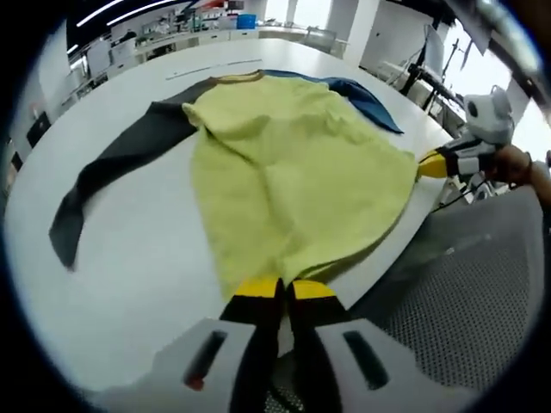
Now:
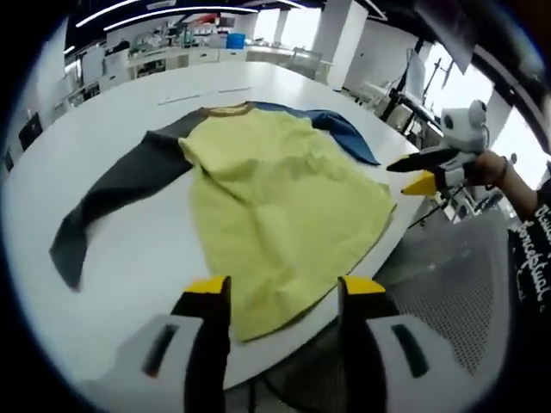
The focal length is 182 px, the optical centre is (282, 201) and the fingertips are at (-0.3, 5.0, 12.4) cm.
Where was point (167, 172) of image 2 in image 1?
[170, 137]
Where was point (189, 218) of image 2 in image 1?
[189, 182]
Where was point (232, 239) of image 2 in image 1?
[237, 204]
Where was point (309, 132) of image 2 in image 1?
[326, 93]
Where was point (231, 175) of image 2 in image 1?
[237, 134]
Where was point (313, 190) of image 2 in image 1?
[331, 151]
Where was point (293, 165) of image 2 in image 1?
[308, 124]
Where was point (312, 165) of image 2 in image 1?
[330, 126]
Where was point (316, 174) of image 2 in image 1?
[334, 135]
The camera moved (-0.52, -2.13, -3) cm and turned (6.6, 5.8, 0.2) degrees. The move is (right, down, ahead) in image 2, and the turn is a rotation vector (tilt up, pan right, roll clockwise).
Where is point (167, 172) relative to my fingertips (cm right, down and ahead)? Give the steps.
Same point in image 1: (170, 137)
Lens distortion: too large to triangulate
Estimated depth ~ 22.2 cm
Right of the camera ~ -16.6 cm
Down from the camera ~ -4.2 cm
Offset = (right, down, depth) - fingertips = (-16.6, -4.2, 22.2) - (-0.3, 5.0, 12.4) = (-16.3, -9.2, 9.8) cm
Between the fingers? no
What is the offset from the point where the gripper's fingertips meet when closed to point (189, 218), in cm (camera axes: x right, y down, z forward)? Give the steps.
Same point in image 1: (189, 182)
Lens distortion: small
Without the rotation = (189, 182) rotated by (-6.6, -5.8, -0.2) degrees = (165, 203)
Shift in x = 165 - 189 = -24 px
Pixels from centre = 165 - 282 = -117 px
Depth = (focal length * move right - pixels from centre * move ahead) / shift = (182 * (-0.52) - (-117) * (-3)) / (-24) = (-94.64 - 351) / (-24) = -445.64 / (-24) = 18.6 cm
Right of the camera ~ -10.5 cm
Down from the camera ~ 2.0 cm
Offset = (right, down, depth) - fingertips = (-10.5, 2.0, 18.6) - (-0.3, 5.0, 12.4) = (-10.2, -3.0, 6.2) cm
Between the fingers? no
